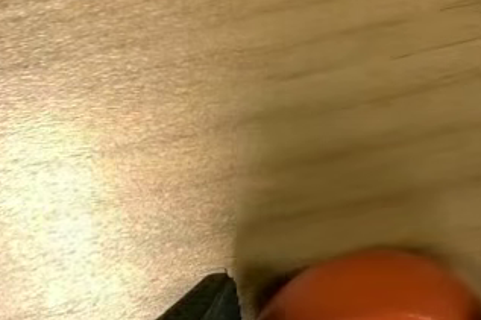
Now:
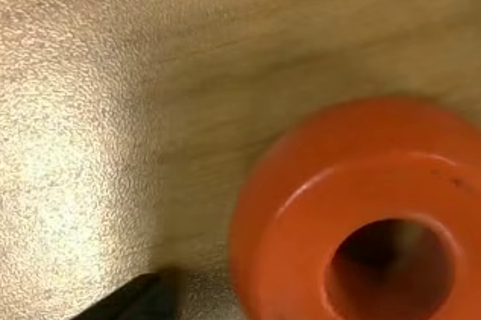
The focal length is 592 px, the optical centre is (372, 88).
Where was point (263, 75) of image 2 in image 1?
[267, 224]
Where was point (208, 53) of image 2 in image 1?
[220, 203]
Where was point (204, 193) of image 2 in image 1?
out of view
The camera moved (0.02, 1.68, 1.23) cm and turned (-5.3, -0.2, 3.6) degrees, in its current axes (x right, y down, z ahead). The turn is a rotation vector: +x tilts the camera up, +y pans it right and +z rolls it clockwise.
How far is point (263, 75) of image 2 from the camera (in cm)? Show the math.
Same point in image 1: (267, 224)
Lens distortion: small
With the camera's turn undone = (267, 224) rotated by (5.3, 0.2, -3.6) degrees = (278, 173)
Disparity in y = 173 − 75 = 98 px
Pixels from centre = 173 − 88 = 85 px
Depth = (focal length × move down − pixels from centre × move ahead) / disparity = (592 × 1.68 − 85 × 1.23) / 98 = (994.56 − 104.55) / 98 = 890.01 / 98 = 9.1 cm
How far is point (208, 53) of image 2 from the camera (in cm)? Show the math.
Same point in image 1: (220, 203)
Lens distortion: small
With the camera's turn undone = (220, 203) rotated by (5.3, 0.2, -3.6) degrees = (230, 156)
Disparity in y = 156 − 53 = 103 px
Pixels from centre = 156 − 88 = 68 px
Depth = (focal length × move down − pixels from centre × move ahead) / disparity = (592 × 1.68 − 68 × 1.23) / 103 = (994.56 − 83.64) / 103 = 910.92 / 103 = 8.8 cm
